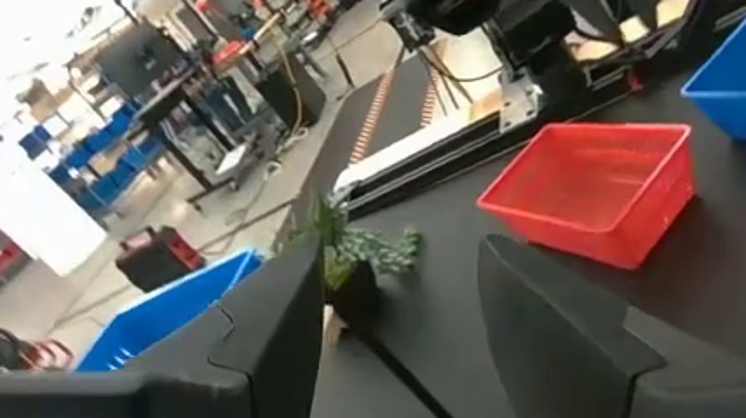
- In the robot's view, is the red perforated plastic basket @ (593, 190) wider than 11 centimeters?
(a) No
(b) Yes
- (b)
- Holding the camera still, in which sideways direction must the red perforated plastic basket @ (593, 190) be moved to be centred in the image?
(a) left
(b) right
- (a)
